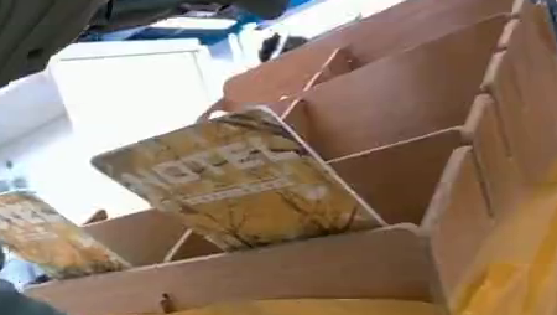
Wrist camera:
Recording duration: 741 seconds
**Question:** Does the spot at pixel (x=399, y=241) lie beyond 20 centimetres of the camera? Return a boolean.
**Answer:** false

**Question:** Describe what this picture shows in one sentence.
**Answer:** A brown wooden rack with several compartments holds two tilted, yellowish printed cards or booklets in a bright room.

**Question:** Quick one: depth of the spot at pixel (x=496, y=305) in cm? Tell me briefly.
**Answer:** From the viewpoint of this photo, the spot at pixel (x=496, y=305) is 11.6 centimetres away.

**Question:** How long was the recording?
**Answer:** The recording lasted 741 seconds.

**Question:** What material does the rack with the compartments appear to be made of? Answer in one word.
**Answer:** Wood

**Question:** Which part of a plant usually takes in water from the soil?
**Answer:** The roots usually take in water from the soil.

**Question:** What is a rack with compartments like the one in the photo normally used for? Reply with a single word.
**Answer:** Storage

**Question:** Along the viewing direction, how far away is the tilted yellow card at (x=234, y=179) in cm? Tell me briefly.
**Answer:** The range from the camera to the tilted yellow card at (x=234, y=179) is 12.3 centimetres.

